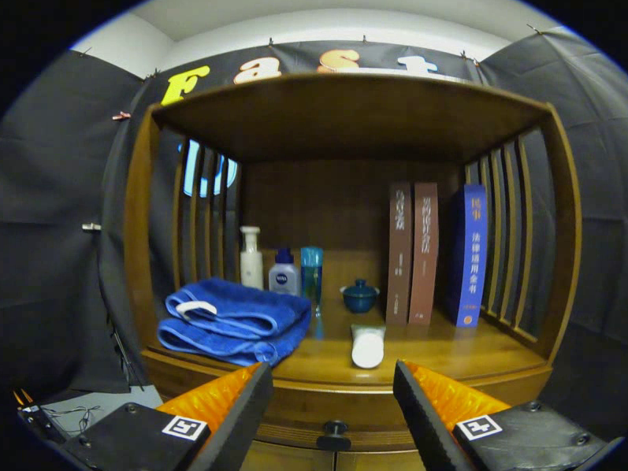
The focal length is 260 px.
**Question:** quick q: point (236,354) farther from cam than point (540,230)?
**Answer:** Nope

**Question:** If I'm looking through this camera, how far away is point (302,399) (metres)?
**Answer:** About 0.228 m

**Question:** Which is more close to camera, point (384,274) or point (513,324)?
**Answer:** Point (513,324)

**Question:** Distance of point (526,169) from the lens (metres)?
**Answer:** About 0.298 m

